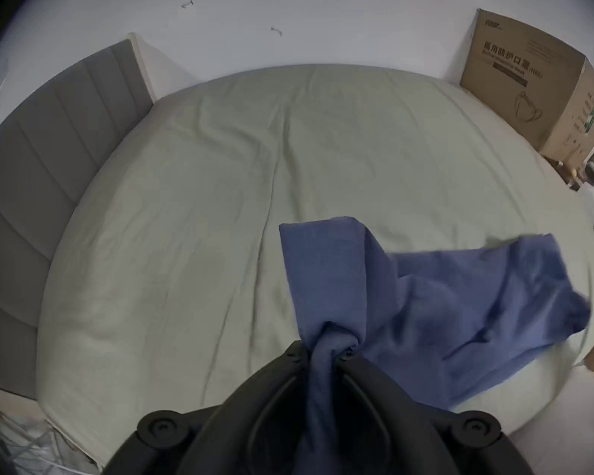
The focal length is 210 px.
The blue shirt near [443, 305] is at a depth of 7.2 inches.
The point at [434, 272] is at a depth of 8.4 inches.
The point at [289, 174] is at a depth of 13.0 inches.
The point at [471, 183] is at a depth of 11.5 inches.
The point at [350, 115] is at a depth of 17.1 inches.
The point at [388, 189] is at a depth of 11.6 inches.
